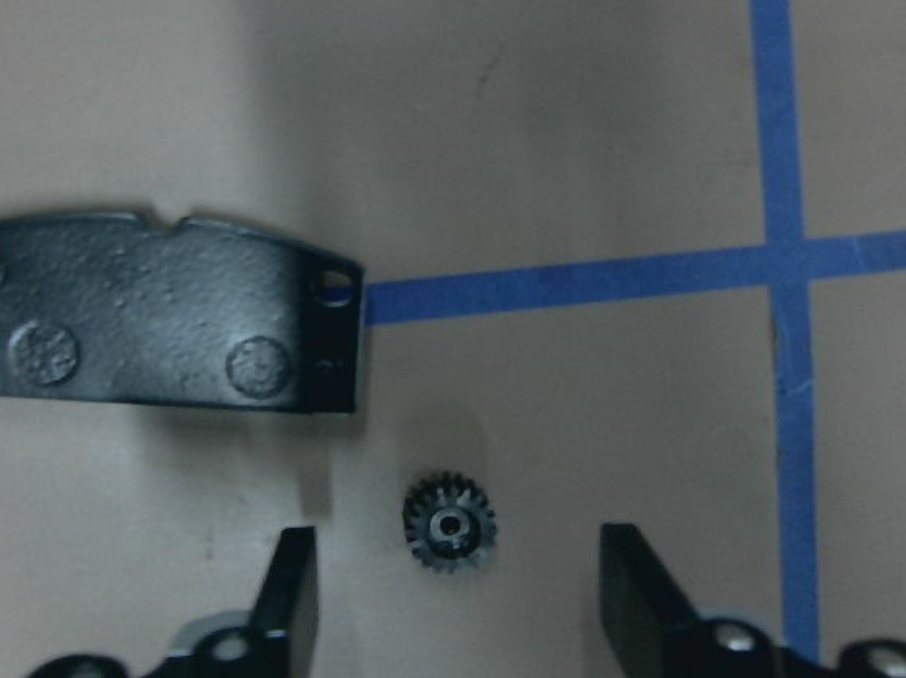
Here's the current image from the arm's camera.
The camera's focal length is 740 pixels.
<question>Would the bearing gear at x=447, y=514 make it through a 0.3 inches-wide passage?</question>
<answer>Nope</answer>
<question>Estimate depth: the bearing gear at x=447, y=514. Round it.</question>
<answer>18 centimetres</answer>
